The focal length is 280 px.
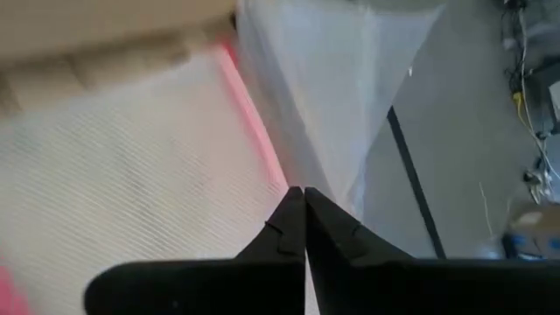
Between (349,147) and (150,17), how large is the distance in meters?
0.220

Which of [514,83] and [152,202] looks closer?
[152,202]

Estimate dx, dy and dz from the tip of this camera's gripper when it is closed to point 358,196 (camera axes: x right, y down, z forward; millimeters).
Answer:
(78, 24, 213)

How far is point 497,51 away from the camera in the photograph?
2.152m

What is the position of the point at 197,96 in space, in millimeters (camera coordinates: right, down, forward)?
(-73, -54, 249)

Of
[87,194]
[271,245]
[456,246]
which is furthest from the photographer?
[456,246]

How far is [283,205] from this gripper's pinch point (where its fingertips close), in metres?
0.023

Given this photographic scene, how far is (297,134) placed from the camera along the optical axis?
0.287 m

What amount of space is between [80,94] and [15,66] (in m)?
0.038

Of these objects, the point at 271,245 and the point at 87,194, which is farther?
the point at 87,194

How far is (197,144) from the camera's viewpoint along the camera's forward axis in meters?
0.248

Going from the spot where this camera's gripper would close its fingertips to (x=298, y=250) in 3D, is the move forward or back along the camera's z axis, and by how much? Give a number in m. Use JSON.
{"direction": "back", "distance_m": 0.047}

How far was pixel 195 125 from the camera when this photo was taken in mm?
248

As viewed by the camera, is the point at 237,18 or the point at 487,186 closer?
the point at 237,18

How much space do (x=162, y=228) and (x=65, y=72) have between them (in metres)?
0.137

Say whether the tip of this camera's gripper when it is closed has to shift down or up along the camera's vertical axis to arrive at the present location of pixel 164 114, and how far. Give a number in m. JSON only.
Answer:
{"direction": "up", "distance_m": 0.056}

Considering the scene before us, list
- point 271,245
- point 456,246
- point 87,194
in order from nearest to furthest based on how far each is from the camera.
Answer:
point 271,245 < point 87,194 < point 456,246

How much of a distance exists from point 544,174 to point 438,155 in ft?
4.567

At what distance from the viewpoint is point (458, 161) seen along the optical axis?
5.953ft

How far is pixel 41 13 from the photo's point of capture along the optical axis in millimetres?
188

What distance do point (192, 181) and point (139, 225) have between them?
53mm

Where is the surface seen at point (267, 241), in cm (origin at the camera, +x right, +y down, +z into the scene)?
(-0.3, 1.9, 6.6)

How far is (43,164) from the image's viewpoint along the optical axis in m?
0.199

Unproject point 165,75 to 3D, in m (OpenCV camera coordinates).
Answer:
(-0.096, -0.070, 0.238)

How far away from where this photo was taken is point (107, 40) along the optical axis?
0.210 m

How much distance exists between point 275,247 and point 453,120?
209.9 cm

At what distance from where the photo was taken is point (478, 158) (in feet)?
6.313
